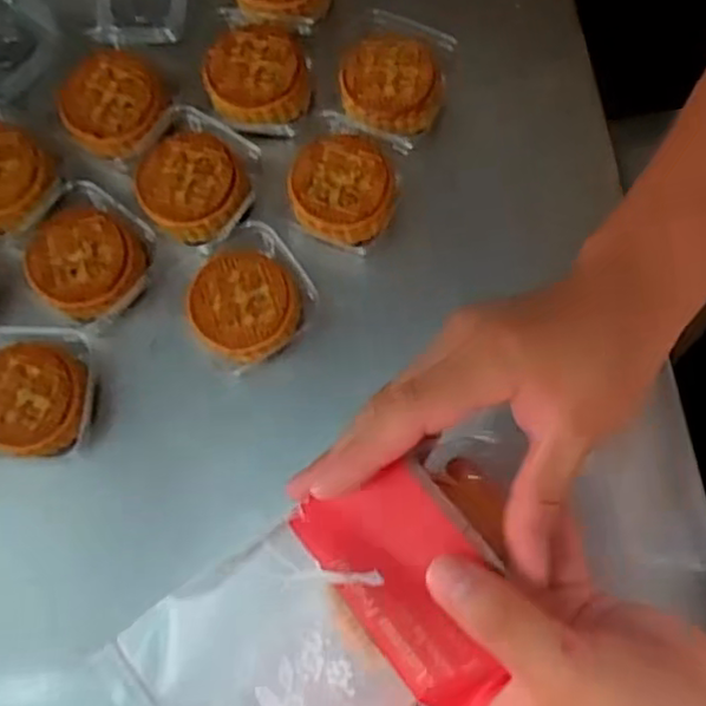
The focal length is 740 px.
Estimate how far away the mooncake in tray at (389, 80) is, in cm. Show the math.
Opposite edges: (412, 19), (369, 133)
True size ≈ 8.3 cm
Size in pixels = √((412 − 369)² + (133 − 19)²) = 122 px
Distance from the camera = focal length × true size ÷ size in pixels = 740 × 8.3 ÷ 122 = 50.3 cm
